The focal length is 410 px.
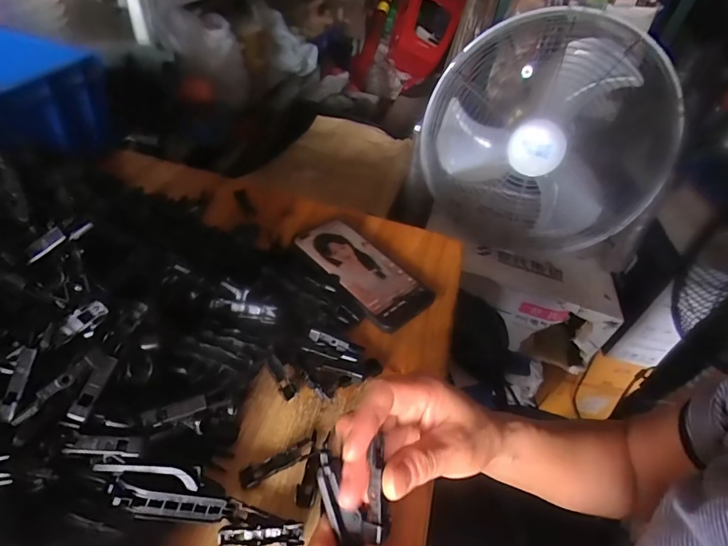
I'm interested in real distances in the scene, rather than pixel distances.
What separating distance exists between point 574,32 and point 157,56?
79.6 centimetres

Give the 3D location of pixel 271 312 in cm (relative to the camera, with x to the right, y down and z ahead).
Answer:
(-7.6, 3.2, 34.1)

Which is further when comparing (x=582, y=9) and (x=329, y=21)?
(x=329, y=21)

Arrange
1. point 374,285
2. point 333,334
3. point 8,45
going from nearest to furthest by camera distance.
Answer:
point 333,334 < point 374,285 < point 8,45

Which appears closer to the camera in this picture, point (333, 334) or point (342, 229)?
point (333, 334)

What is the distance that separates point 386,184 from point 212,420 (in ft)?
2.928

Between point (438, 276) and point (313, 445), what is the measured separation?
0.749ft

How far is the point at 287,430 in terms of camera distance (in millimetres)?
328

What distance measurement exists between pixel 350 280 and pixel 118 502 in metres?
0.266

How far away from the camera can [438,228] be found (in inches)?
37.02

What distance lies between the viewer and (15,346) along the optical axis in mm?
239

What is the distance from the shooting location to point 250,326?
1.119 ft

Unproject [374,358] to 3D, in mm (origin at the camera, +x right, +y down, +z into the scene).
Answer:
(9, 78, 375)

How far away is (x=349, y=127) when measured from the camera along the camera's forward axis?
127.9 centimetres

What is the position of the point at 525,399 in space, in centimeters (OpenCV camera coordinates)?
(45.7, 35.7, 116.7)

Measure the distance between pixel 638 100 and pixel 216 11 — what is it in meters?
1.200

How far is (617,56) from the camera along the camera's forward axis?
666 millimetres

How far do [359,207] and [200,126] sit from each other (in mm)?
488

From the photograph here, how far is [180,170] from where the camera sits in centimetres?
58.3

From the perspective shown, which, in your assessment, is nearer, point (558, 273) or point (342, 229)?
point (342, 229)

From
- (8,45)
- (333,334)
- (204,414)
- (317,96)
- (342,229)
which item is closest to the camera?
(204,414)

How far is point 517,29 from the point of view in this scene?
0.654 metres

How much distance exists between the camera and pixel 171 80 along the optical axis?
0.949 metres
